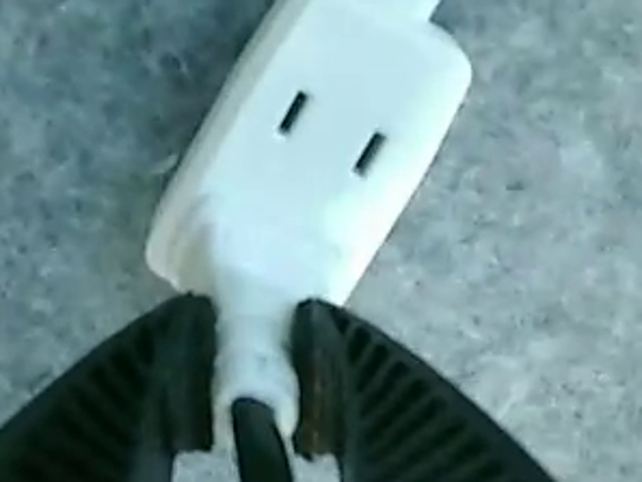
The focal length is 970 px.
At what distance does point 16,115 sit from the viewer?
0.123 metres

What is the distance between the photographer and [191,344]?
0.384 ft

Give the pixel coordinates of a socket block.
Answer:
(316, 139)

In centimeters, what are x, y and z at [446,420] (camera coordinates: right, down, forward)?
(1.3, 1.9, 10.4)

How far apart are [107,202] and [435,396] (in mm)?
51

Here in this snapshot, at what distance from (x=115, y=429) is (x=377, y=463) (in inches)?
1.08

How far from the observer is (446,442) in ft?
0.331

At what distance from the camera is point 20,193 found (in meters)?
0.128

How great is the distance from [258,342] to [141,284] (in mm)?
23

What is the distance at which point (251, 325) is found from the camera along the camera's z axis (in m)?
0.123

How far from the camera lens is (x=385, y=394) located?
10.8 centimetres

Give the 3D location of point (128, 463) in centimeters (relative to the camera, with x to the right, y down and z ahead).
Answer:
(-1.9, 2.2, 10.1)

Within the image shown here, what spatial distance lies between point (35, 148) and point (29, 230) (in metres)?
0.012

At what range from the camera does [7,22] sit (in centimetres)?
11.8

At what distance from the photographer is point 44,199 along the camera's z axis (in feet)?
0.421
